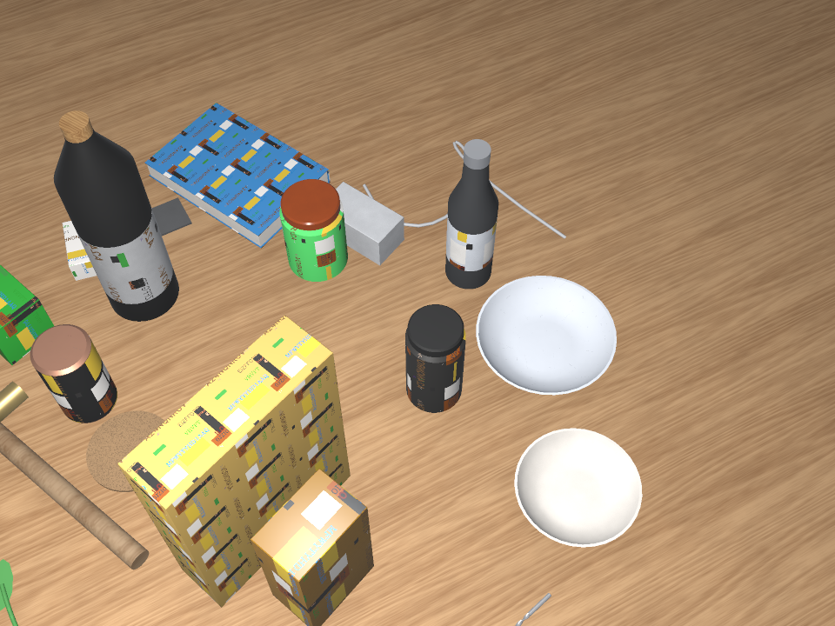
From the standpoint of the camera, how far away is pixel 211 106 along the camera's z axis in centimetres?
140.9

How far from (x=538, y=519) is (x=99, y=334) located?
23.05 inches

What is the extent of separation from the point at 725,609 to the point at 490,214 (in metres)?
0.50

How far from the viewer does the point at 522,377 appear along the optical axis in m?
1.19

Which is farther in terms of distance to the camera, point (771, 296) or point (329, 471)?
point (771, 296)

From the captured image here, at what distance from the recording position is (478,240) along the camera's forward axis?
1185 millimetres

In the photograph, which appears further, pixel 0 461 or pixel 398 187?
pixel 398 187

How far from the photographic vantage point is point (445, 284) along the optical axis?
4.182 ft

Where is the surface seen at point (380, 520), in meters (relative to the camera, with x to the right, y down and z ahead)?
(-0.041, 0.231, 1.102)

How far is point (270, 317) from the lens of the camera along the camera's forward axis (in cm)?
124.7

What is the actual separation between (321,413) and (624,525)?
363 millimetres

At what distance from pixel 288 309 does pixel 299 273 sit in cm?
4.9

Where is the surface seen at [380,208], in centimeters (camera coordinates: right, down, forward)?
(-4.8, -13.6, 127.9)

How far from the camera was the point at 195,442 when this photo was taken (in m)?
0.85

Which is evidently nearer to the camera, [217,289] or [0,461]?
[0,461]

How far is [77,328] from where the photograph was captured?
109.6cm

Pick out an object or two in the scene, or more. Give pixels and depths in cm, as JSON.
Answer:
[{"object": "bowl", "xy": [546, 335], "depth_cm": 122.9}, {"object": "jar", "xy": [314, 229], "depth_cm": 118.5}]

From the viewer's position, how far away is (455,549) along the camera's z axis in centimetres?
108.3
